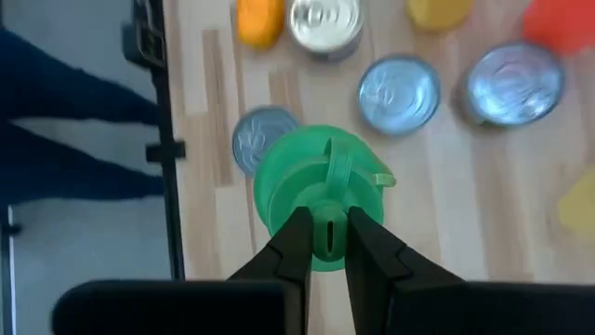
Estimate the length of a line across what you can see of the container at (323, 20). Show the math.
Real span ~ 8.0 cm
Edges: (289, 30), (361, 30)
Span in the image = 361 - 289 = 72 px
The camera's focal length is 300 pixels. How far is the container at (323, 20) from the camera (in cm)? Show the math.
Depth = focal length * real span / span in the image = 300 * 8.0 / 72 = 33.3 cm
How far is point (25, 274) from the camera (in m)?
1.409
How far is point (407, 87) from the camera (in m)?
0.325
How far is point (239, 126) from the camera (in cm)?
36.4
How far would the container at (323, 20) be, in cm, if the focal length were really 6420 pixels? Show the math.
Depth = focal length * real span / span in the image = 6420 * 8.0 / 72 = 713.3 cm
